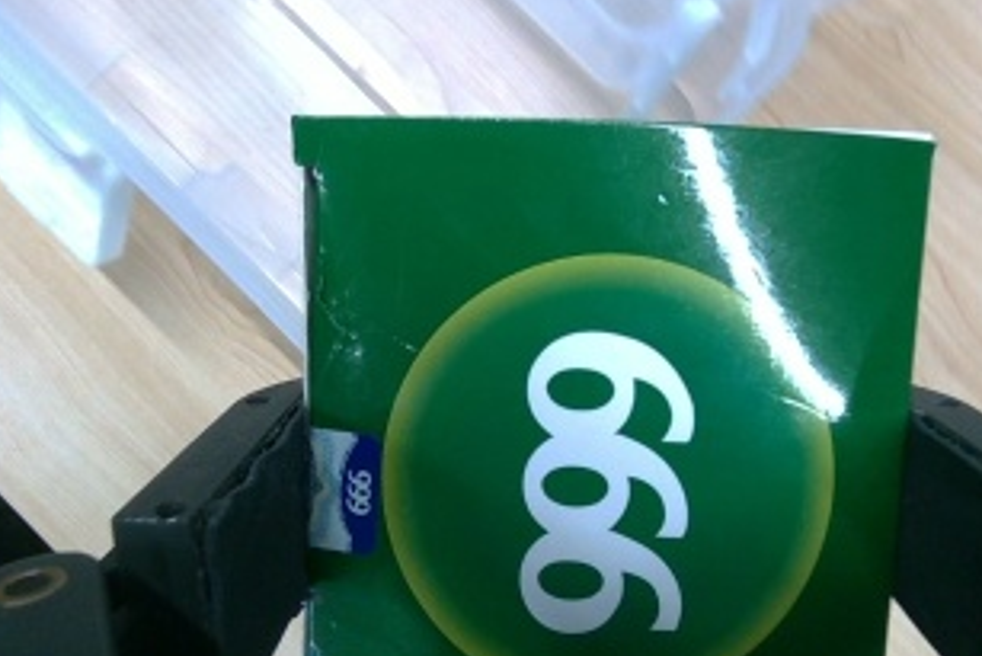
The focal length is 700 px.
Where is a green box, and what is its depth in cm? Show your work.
Pixel: (615, 296)
Edges: (375, 436), (903, 436)
Span in pixels = 903 - 375 = 528 px
True span ~ 6.3 cm
Distance from the camera = focal length * true span / span in pixels = 700 * 6.3 / 528 = 8.4 cm
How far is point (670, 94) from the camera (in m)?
0.31
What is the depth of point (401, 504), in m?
0.09
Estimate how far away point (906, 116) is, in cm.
30.9
